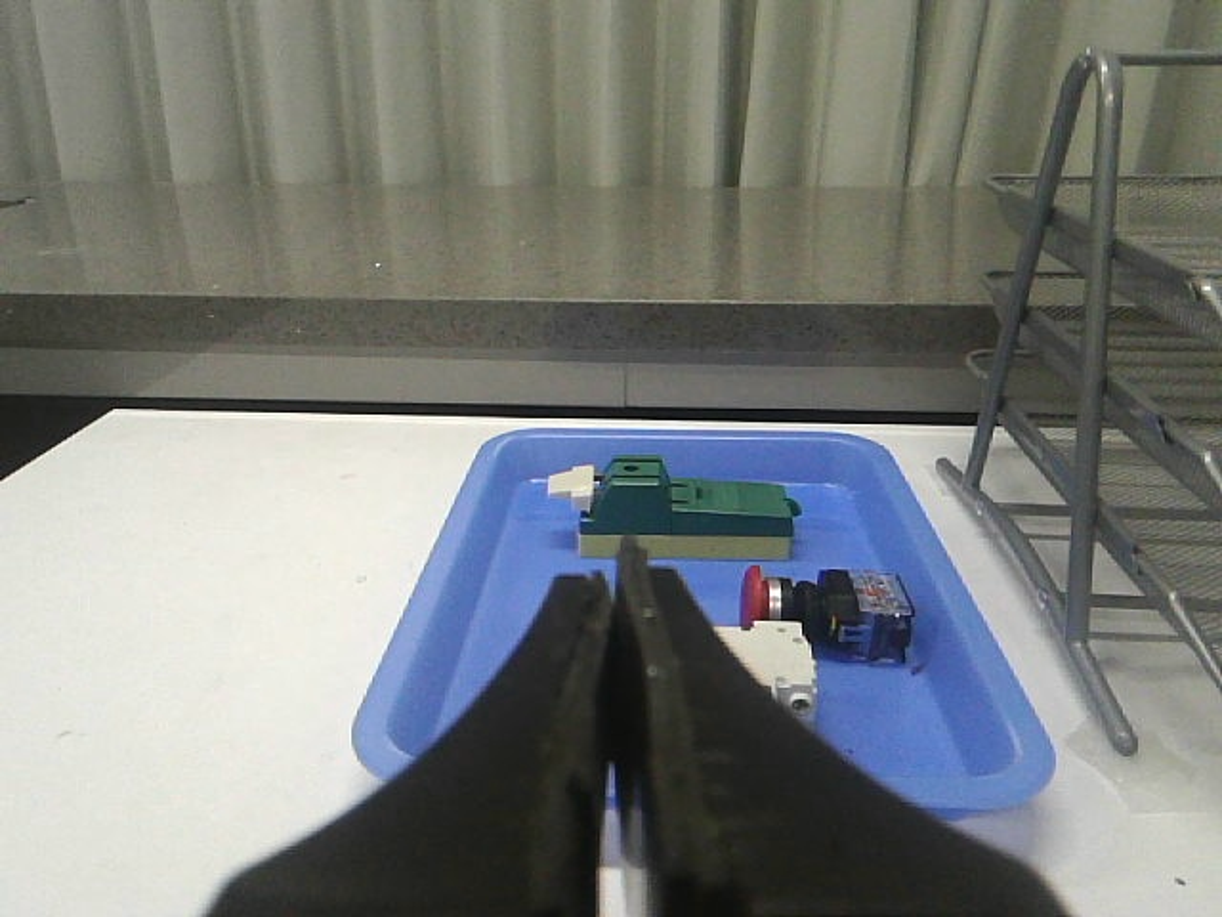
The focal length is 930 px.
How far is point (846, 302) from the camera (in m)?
0.690
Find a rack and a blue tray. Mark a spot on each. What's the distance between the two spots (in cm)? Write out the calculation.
Rack: at (1100, 373), depth ≈ 40.6 cm
Blue tray: at (944, 726), depth ≈ 39.3 cm
Gap across the image ≈ 16.4 cm
Depth gap = 40.6 - 39.3 = 1.3 cm
Straight-line distance = √(gap across the image² + depth gap²) = √(16.4² + 1.3²) = 16.5 cm
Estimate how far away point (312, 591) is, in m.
0.503
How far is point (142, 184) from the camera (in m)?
1.233
